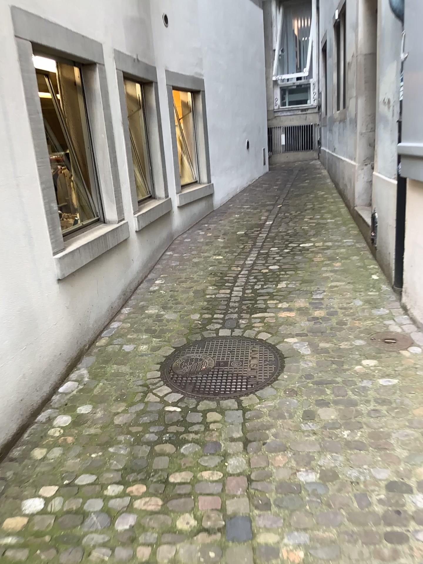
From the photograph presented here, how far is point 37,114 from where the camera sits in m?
2.57

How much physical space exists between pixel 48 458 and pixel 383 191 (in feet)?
9.48

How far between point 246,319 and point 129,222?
1.31 meters

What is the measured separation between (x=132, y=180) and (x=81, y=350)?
5.34 feet

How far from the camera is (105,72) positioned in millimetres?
3615

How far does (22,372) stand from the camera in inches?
94.2

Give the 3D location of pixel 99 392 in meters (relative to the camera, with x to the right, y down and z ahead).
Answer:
(-0.64, 0.66, 2.68)

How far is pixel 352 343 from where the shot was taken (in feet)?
9.59

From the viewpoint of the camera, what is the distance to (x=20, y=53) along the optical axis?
243cm

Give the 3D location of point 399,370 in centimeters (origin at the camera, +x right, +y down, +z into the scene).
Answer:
(104, 52, 259)

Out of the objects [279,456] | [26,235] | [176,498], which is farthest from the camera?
[26,235]

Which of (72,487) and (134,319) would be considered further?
(134,319)

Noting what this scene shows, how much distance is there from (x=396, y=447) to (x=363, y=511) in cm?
40

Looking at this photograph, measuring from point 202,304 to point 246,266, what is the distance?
866mm

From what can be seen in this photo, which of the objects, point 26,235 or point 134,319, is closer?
point 26,235

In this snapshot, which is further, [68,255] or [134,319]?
[134,319]

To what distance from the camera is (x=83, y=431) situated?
2.35m

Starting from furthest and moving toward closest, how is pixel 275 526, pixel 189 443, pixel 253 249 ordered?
pixel 253 249 > pixel 189 443 > pixel 275 526

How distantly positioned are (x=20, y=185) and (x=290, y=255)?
2.82m

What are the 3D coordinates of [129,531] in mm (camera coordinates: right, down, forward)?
(-306, 969, 1783)

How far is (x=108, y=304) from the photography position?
3580 mm

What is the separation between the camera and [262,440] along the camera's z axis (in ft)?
7.10

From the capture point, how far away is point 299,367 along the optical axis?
107 inches
